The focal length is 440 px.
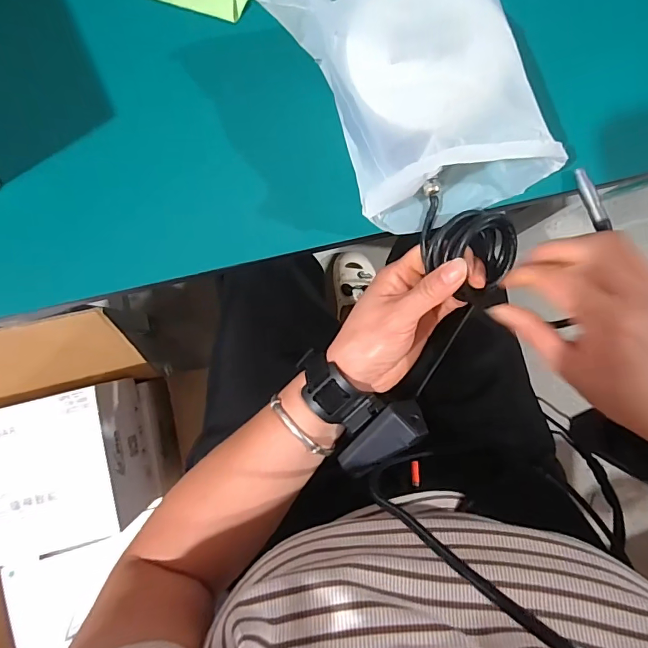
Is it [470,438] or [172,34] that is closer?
[172,34]

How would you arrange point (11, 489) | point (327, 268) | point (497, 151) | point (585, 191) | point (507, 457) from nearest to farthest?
point (497, 151) → point (585, 191) → point (507, 457) → point (11, 489) → point (327, 268)

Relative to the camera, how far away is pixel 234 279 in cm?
57.2

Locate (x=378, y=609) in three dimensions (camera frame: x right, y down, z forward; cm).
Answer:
(2.8, 14.3, 23.6)

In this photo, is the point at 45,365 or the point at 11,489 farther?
the point at 45,365

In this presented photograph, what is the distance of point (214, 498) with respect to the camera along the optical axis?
0.343 metres

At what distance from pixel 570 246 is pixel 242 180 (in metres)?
0.238

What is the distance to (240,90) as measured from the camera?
0.326m

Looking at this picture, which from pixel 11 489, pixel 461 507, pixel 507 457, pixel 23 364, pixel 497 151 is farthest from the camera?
pixel 23 364

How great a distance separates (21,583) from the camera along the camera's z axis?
2.621ft

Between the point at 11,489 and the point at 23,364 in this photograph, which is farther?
the point at 23,364

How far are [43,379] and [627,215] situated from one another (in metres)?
1.373

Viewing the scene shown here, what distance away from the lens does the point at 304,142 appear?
1.068 ft

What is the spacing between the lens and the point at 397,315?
12.11 inches

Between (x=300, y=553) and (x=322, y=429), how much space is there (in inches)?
3.42

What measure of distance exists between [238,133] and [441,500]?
1.178 ft

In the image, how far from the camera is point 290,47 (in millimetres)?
319

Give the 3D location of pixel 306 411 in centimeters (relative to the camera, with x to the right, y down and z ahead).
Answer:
(-1.2, 6.4, 34.1)

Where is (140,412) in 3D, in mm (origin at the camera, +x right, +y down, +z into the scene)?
(-302, 142, 770)

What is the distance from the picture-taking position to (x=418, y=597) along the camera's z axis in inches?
9.57

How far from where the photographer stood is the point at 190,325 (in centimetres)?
105.3

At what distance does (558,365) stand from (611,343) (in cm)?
3.9
